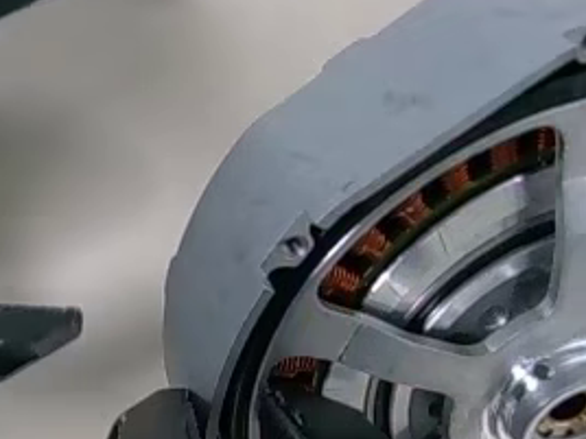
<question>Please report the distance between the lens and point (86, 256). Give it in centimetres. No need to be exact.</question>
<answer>Depth: 18 cm.</answer>
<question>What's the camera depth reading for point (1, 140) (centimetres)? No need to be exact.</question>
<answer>It's 19 cm away.</answer>
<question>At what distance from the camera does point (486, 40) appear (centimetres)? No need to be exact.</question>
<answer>Approximately 9 cm.</answer>
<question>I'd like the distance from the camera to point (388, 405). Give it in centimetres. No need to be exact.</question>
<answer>Maybe 10 cm.</answer>
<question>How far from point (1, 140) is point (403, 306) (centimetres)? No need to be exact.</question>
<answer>Approximately 13 cm.</answer>
